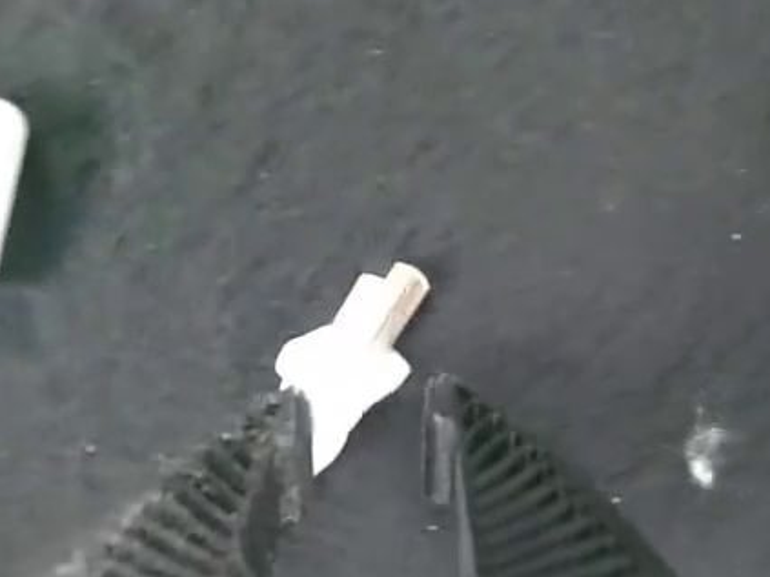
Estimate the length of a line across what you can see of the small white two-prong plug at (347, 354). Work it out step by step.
Real span: about 1.6 cm
Opposite edges: (317, 327), (390, 393)
Apparent span = sqrt((390 - 317)^2 + (393 - 327)^2) = 98 px
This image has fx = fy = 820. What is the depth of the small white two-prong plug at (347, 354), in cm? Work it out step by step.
Depth = focal length * real span / apparent span = 820 * 1.6 / 98 = 13.4 cm
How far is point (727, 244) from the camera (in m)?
0.135
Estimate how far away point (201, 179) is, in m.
0.126
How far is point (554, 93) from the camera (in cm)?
12.5
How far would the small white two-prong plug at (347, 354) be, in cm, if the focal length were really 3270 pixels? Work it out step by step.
Depth = focal length * real span / apparent span = 3270 * 1.6 / 98 = 53.4 cm
